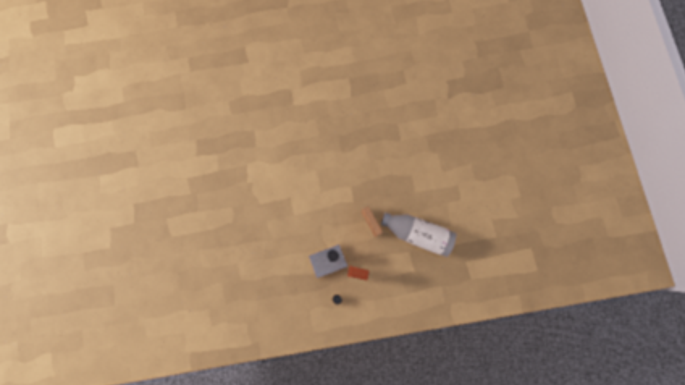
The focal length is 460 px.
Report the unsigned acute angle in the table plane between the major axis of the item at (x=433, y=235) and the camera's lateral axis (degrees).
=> 21
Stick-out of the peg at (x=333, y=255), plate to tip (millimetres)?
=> 51
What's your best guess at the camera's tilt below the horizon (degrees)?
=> 80
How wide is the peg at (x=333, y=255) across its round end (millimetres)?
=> 26
